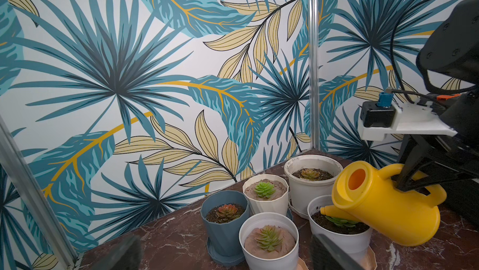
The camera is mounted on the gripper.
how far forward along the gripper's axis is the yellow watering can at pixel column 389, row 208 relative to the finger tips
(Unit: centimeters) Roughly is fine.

15 cm

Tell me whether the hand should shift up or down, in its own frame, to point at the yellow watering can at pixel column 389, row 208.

down

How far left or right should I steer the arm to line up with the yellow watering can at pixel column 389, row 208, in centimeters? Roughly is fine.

27 cm to the right

